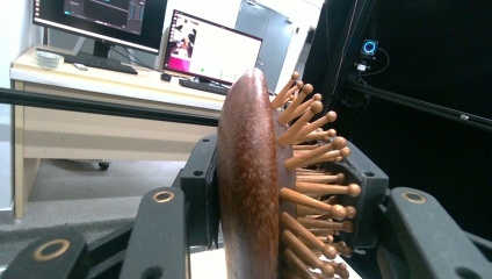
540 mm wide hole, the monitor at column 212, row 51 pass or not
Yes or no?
Yes.
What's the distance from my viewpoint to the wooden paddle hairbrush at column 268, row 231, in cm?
7.0 cm.
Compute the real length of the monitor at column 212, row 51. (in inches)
23.6 in.
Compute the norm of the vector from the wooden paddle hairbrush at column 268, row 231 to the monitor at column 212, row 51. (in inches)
66.5 in.
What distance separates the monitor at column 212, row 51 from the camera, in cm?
163.4 cm.
